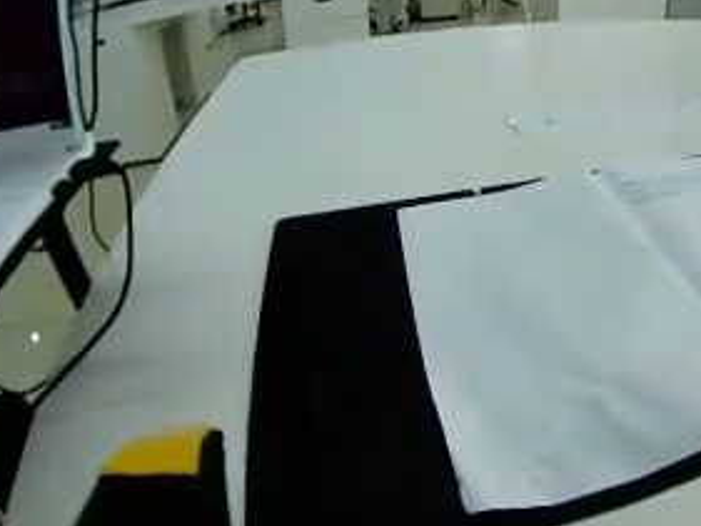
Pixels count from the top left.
Prompt: Please determine whether the point at 500,454 is closer to the camera than the point at 315,402.
Response: Yes

Prompt: What's the camera's distance to the point at 689,494? Round it.
Response: 20 cm

Prompt: Could you estimate how far the point at 180,48 is from the camera? Round it.
Response: 297 cm

